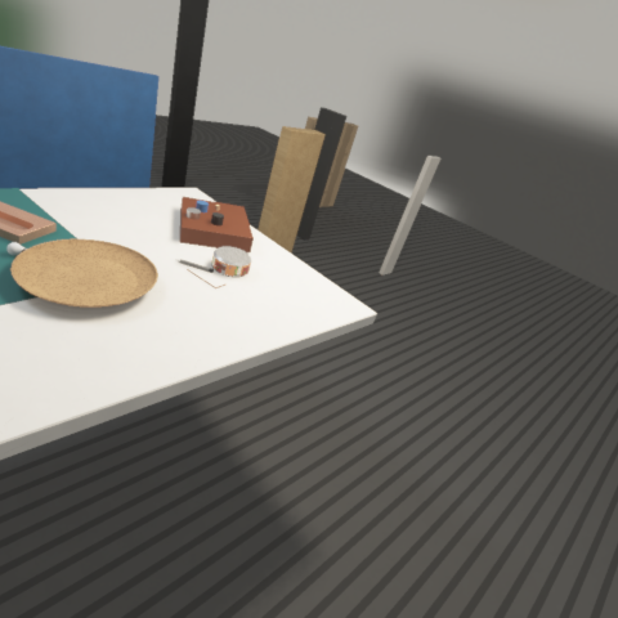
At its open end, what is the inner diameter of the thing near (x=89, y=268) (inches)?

9.1

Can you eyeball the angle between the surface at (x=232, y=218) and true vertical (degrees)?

90

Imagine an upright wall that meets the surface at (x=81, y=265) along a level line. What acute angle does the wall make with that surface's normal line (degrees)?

0

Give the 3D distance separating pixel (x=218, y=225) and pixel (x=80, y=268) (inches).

13.8

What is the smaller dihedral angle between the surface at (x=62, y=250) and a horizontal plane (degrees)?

31

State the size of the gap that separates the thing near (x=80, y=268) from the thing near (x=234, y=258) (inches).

5.3

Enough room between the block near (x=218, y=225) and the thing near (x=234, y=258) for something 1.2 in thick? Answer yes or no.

Yes.

